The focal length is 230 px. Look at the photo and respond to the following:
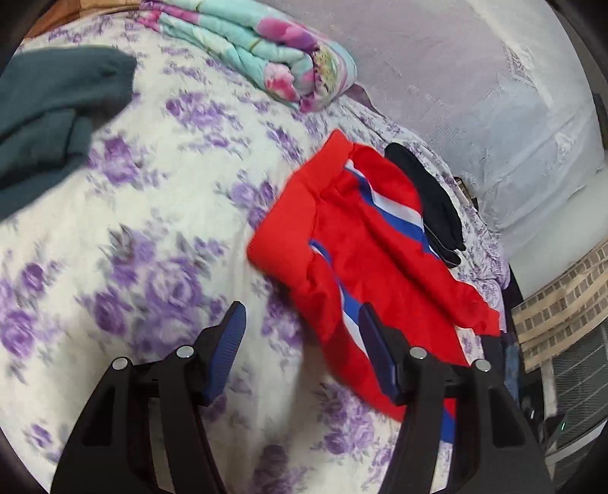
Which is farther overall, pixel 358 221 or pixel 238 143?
pixel 358 221

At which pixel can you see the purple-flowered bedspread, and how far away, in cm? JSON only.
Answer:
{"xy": [152, 236], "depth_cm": 9.7}

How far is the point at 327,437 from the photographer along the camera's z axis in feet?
0.363

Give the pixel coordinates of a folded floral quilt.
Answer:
[262, 49]

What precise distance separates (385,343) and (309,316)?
0.053m

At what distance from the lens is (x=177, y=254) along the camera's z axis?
0.099 m

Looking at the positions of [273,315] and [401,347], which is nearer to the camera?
[401,347]

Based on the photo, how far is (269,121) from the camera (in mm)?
222

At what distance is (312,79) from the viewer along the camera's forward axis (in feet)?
0.868

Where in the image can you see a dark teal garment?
(49, 114)

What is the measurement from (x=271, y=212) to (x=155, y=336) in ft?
0.343

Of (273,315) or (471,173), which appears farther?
(471,173)

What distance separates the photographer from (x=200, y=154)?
0.464ft

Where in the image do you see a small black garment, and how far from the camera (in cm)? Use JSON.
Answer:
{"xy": [429, 194], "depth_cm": 48.5}

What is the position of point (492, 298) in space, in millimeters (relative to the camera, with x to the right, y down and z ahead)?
(732, 186, 658)

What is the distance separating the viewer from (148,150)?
0.118 metres

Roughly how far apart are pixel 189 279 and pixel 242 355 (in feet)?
0.146

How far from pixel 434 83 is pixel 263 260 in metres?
0.756

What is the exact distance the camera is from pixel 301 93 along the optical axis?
0.930 feet

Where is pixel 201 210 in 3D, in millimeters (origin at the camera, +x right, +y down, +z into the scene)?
(-55, -22, 119)

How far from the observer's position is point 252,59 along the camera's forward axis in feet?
0.812
